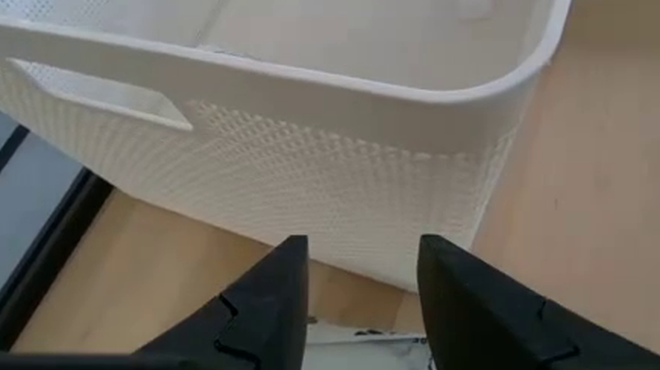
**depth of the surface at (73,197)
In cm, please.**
about 37.0 centimeters

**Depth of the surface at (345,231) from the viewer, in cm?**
about 22.9 centimeters

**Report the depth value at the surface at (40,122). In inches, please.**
about 9.8 inches

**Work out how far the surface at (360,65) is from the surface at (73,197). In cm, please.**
about 24.5 centimeters

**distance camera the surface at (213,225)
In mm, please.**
about 343 millimeters

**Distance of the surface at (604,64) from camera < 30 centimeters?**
nope

